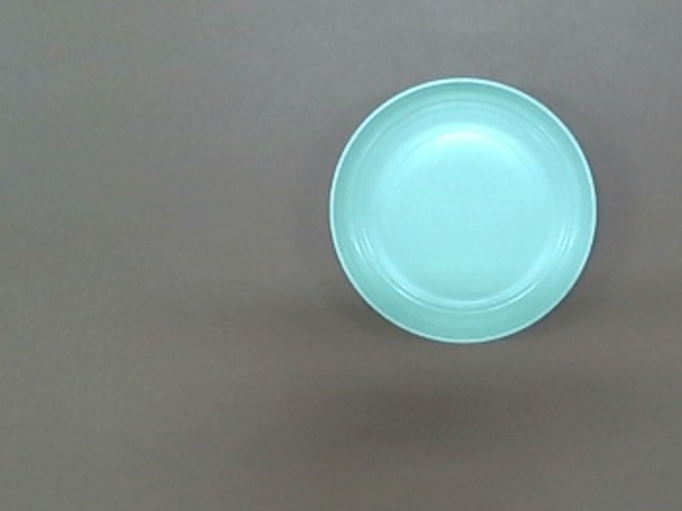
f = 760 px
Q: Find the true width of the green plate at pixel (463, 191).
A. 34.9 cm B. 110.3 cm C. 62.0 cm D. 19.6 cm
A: D
